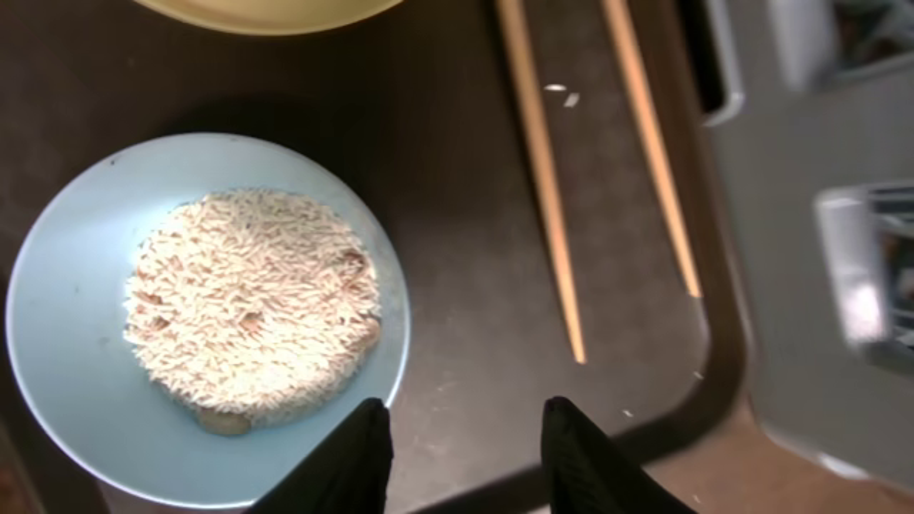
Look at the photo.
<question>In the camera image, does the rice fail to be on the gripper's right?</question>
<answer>yes</answer>
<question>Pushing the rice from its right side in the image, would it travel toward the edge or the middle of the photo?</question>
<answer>the edge</answer>
